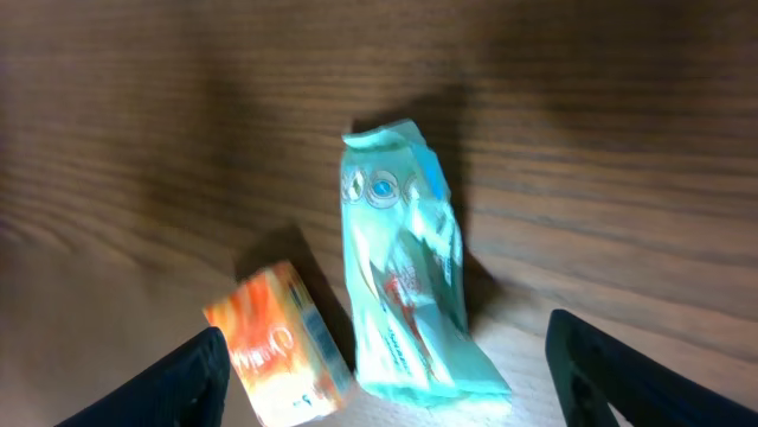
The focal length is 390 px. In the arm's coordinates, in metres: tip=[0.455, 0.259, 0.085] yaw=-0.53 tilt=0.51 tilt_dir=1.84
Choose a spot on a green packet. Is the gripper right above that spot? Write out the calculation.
Green packet: at (424, 368)
Where the gripper would land: (431, 291)
Offset right in the image ≈ 0.000 m
Offset up in the image ≈ -0.027 m
Image right, in the arm's axes = (cos(yaw), sin(yaw)) = (cos(-0.53), sin(-0.53)) = (0.863, -0.506)
Image up, in the arm's axes = (-sin(yaw), cos(yaw)) = (0.506, 0.863)
Move = offset right * image right + offset up * image up = 0.000 * (0.863, -0.506) + (-0.027) * (0.506, 0.863) = (-0.014, -0.023) m
Target = tip + move = (0.455, 0.259) + (-0.014, -0.023) = (0.441, 0.236) m
Length of the move = sqrt((-0.014)^2 + (-0.023)^2) = 0.027 m
Lined up (within 0.02 m)? 0.027 >= 0.02, so no
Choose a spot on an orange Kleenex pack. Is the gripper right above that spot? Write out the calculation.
Orange Kleenex pack: at (288, 363)
Where the gripper would land: (431, 291)
Offset right in the image ≈ -0.069 m
Offset up in the image ≈ -0.043 m
Image right, in the arm's axes = (cos(yaw), sin(yaw)) = (cos(-0.53), sin(-0.53)) = (0.863, -0.506)
Image up, in the arm's axes = (-sin(yaw), cos(yaw)) = (0.506, 0.863)
Move = offset right * image right + offset up * image up = -0.069 * (0.863, -0.506) + (-0.043) * (0.506, 0.863) = (-0.081, -0.002) m
Target = tip + move = (0.455, 0.259) + (-0.081, -0.002) = (0.374, 0.257) m
Length of the move = sqrt((-0.081)^2 + (-0.002)^2) = 0.081 m
Lined up (within 0.02 m)? 0.081 >= 0.02, so no
